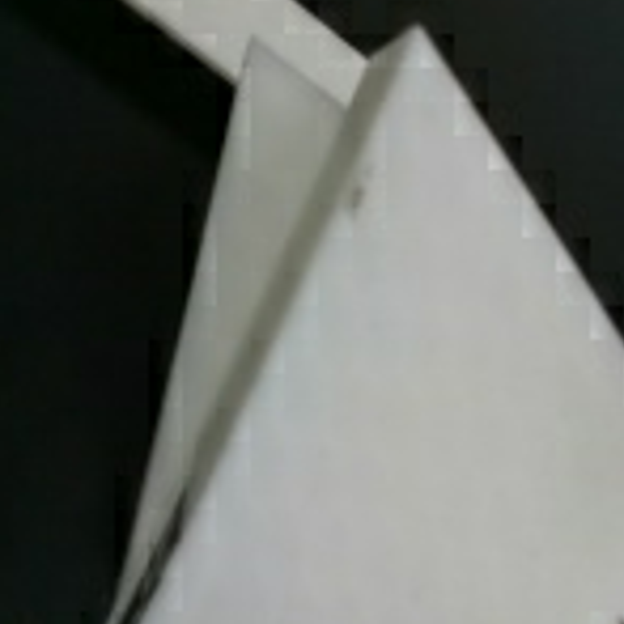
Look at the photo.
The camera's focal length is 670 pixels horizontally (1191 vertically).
> Camera-to-spot at pixel <409, 477> range, in m?
0.088 meters
> Please give distance of the spot at pixel <520, 171> from the spot at pixel <477, 486>. Measure in m.
0.182 meters
> How far away does the spot at pixel <133, 248> sit from the point where this was shot, in m?
0.243 meters
> Out of the spot at pixel <477, 486> and the spot at pixel <520, 171>, which one is the farther away?
the spot at pixel <520, 171>
> What is the distance between the camera and the spot at pixel <324, 278>, in m?
0.085 meters
> Say whether the spot at pixel <587, 307> is located less than 0.04 meters from the camera that shot this.
nope
> I need the actual distance from the spot at pixel <587, 307> to the spot at pixel <464, 150>, not the on-screen one. Measure in m.
0.020 meters
